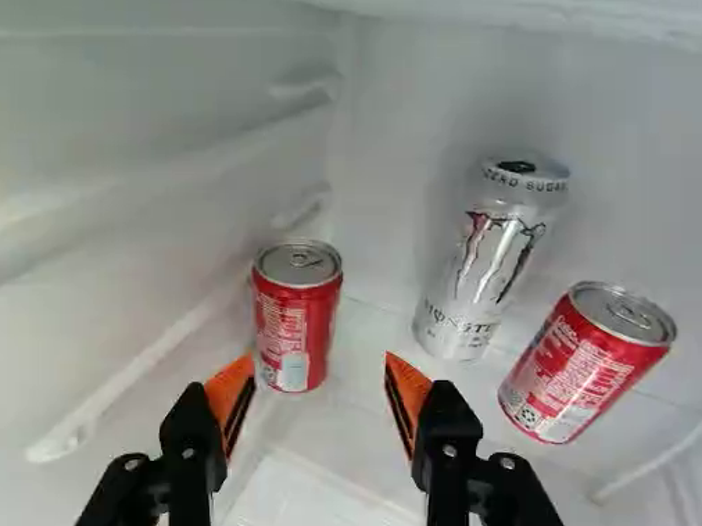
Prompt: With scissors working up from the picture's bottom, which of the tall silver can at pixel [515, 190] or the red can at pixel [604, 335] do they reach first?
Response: The red can

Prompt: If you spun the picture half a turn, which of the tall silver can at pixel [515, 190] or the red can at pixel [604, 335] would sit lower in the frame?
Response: The tall silver can

